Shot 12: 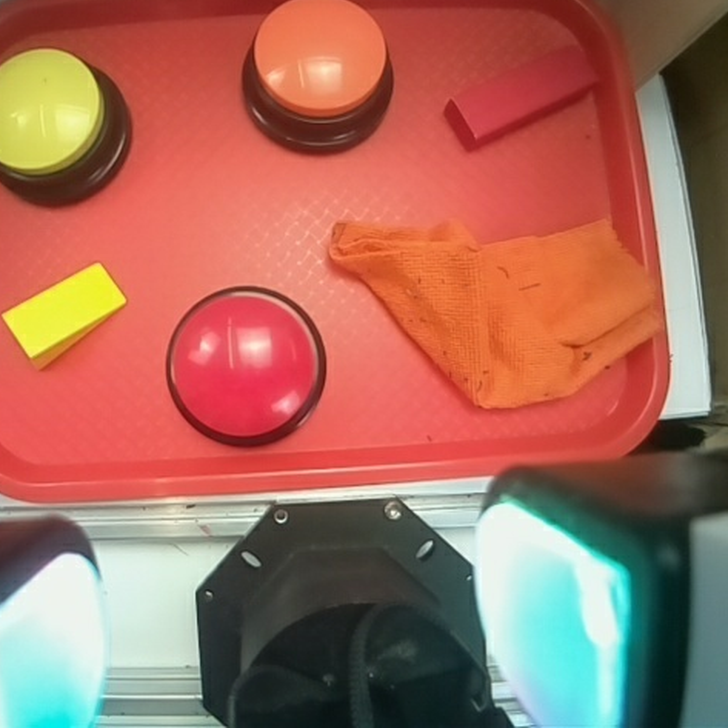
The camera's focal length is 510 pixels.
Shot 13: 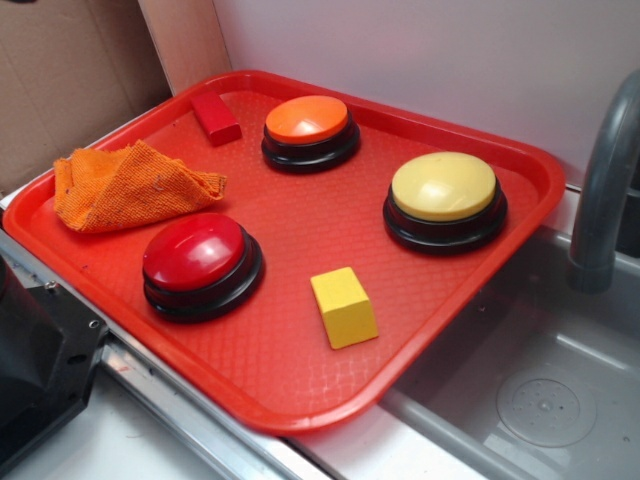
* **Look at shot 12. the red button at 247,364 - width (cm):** 8.3
